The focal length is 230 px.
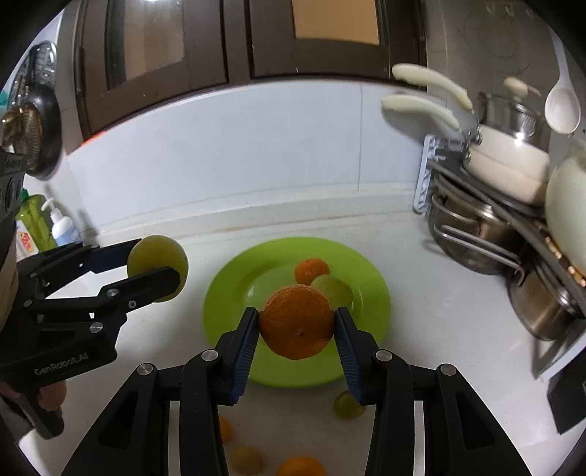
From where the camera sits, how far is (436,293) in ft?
0.87

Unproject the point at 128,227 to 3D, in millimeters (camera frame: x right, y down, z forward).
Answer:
(-355, -51, 378)

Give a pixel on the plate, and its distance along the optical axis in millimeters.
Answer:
(227,293), 274 millimeters

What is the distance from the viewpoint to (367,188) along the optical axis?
1.330ft

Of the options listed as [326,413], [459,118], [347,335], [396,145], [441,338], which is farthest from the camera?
[396,145]

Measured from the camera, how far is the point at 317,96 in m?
0.29

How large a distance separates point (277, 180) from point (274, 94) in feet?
0.49

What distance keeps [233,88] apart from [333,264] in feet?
1.01

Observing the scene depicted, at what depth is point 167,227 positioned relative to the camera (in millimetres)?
386

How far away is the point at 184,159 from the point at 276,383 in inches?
14.07

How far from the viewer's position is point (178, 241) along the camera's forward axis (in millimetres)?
397

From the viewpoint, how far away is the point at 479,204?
0.23 meters

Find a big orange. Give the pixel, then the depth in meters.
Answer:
[297, 322], 0.102 meters

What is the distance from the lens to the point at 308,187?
0.39m

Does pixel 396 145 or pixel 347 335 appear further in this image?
pixel 396 145

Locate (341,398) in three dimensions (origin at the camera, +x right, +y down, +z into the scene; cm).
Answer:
(3.9, 12.7, 16.3)

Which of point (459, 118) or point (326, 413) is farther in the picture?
point (459, 118)

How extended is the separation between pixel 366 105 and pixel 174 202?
38.2 cm

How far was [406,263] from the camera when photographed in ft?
1.03
